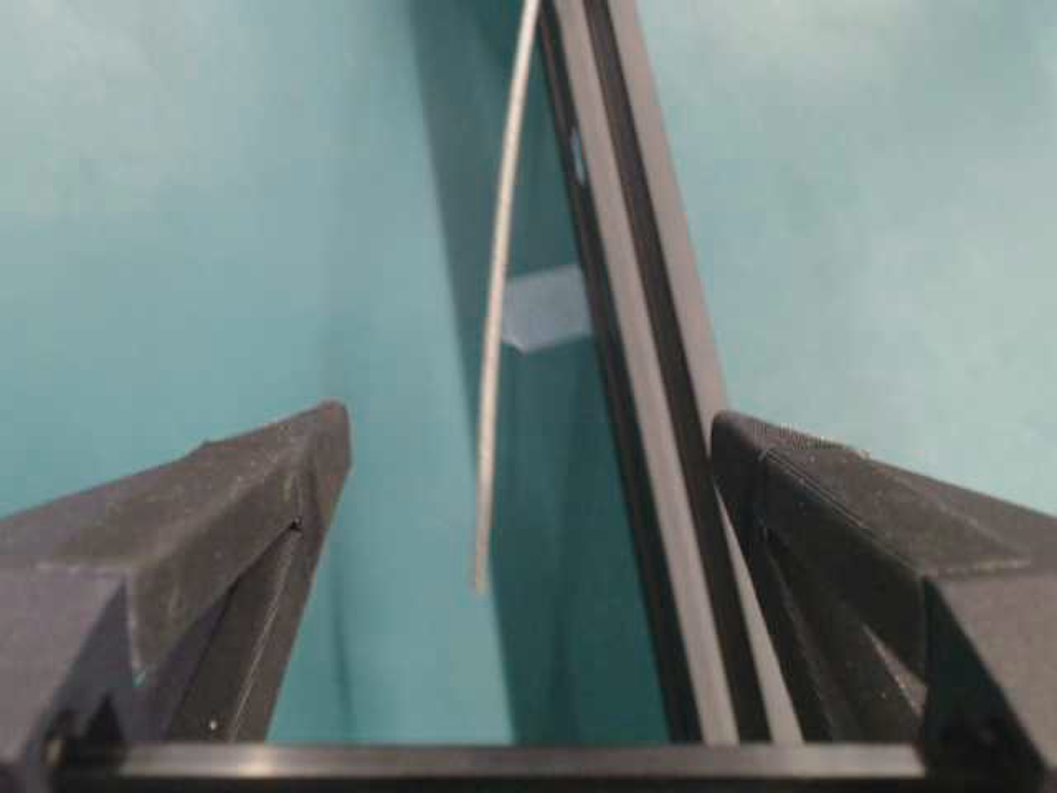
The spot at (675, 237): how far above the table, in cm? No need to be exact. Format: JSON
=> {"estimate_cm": 4}
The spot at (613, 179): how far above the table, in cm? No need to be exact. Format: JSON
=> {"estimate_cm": 4}
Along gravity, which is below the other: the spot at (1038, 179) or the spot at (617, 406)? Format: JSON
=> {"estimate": "spot at (1038, 179)"}
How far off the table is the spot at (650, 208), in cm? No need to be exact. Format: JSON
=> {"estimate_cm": 4}
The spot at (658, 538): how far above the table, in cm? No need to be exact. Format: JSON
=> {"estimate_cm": 4}
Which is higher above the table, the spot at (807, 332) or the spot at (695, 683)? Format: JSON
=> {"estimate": "spot at (695, 683)"}
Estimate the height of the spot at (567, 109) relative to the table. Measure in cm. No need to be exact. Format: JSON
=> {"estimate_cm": 3}
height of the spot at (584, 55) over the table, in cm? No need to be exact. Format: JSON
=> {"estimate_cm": 4}
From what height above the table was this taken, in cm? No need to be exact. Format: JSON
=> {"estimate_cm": 22}
